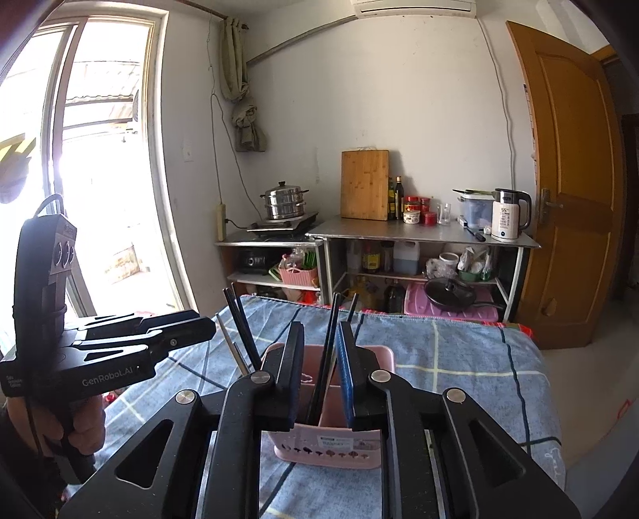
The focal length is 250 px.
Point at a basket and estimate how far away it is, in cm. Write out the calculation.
Position in the image: (294, 276)
Edges: (281, 278), (318, 277)
Size in pixels = sqrt((318 - 281)^2 + (278 - 277)^2) = 37 px
True size: about 21.5 cm
Distance from the camera = focal length * true size / size in pixels = 250 * 21.5 / 37 = 145.3 cm
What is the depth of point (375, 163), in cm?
135.5
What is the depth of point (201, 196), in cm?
131.8
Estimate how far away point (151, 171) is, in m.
1.06
